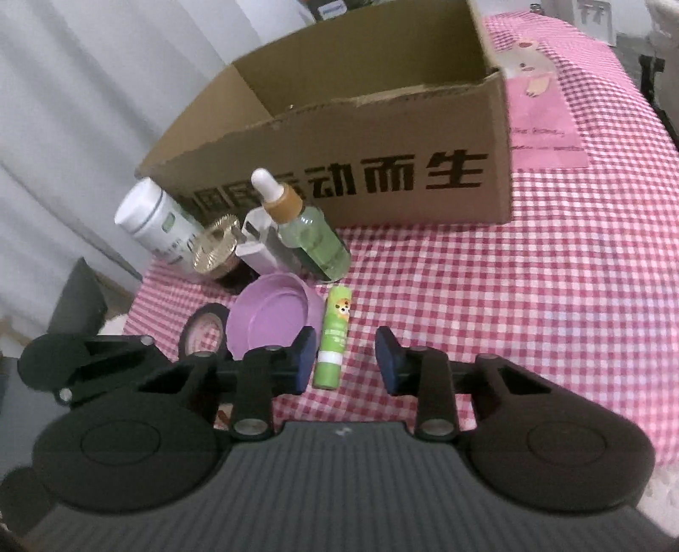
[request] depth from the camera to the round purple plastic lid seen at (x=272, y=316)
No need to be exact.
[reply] 230 millimeters
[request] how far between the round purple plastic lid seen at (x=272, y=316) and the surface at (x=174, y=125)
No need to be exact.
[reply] 234 millimeters
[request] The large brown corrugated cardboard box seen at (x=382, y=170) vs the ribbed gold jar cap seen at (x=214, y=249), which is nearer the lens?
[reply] the large brown corrugated cardboard box
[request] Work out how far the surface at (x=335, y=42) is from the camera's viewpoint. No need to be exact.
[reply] 302 millimeters
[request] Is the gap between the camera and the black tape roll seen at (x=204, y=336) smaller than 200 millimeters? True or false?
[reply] false
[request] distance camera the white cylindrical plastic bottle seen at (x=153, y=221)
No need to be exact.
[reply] 233 millimeters
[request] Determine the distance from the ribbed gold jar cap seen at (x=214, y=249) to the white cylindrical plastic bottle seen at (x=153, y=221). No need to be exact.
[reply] 63 millimeters
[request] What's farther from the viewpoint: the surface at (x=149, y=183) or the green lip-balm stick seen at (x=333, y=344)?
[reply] the surface at (x=149, y=183)
